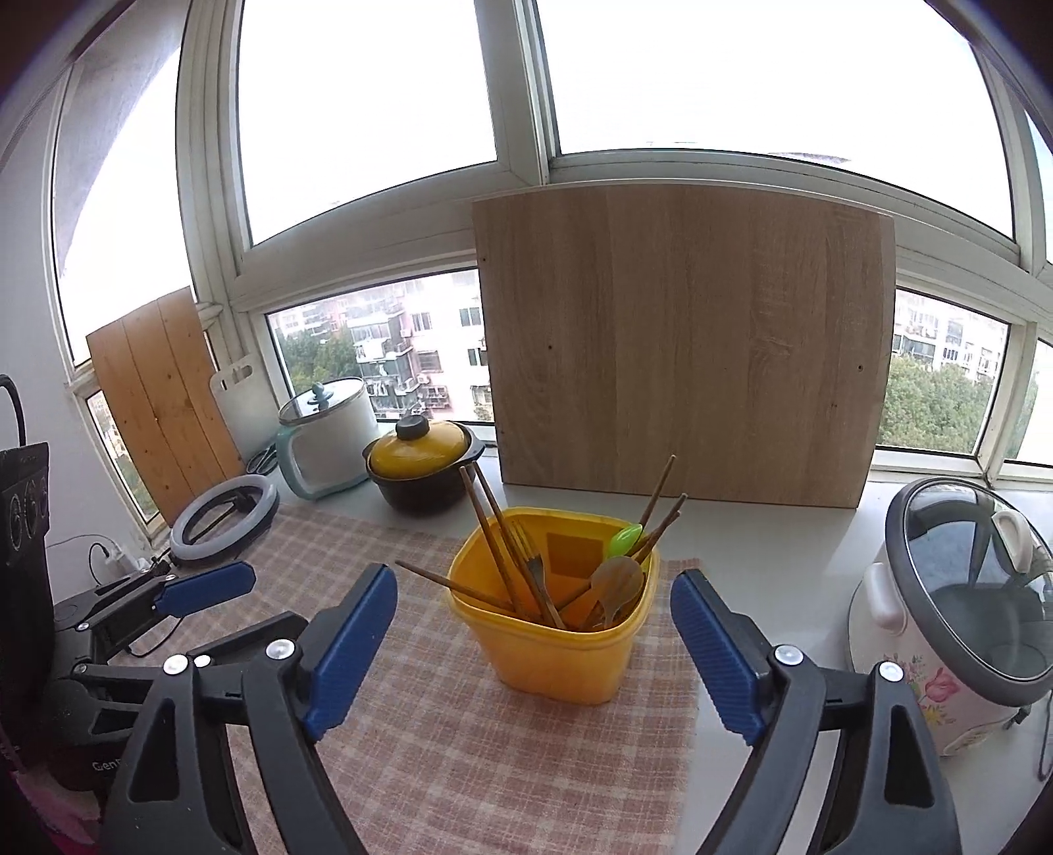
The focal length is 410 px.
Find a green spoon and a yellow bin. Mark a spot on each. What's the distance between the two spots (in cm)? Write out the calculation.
Green spoon: pixel (623, 541), depth ≈ 28.8 cm
Yellow bin: pixel (543, 660), depth ≈ 26.2 cm
Gap across the image ≈ 10.1 cm
Depth gap = 28.8 - 26.2 = 2.6 cm
Total distance = √(gap across the image² + depth gap²) = √(10.1² + 2.6²) = 10.4 cm
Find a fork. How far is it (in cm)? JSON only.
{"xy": [524, 544], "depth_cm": 34.5}
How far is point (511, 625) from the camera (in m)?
0.243
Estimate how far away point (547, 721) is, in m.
0.303
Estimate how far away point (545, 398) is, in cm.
54.3
